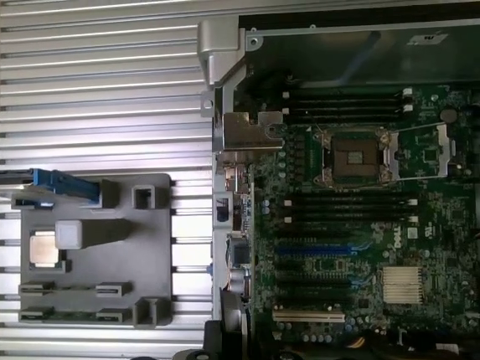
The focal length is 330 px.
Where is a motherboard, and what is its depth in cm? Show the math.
Location: (365, 234)
Opposite edges: (364, 88), (366, 329)
Size in the image = sqrt((366 - 364)**2 + (329 - 88)**2) = 241 px
Actual size ~ 30.5 cm
Depth = focal length * actual size / size in the image = 330 * 30.5 / 241 = 41.8 cm
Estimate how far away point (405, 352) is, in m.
0.377
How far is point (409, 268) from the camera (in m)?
0.395
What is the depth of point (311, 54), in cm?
33.7
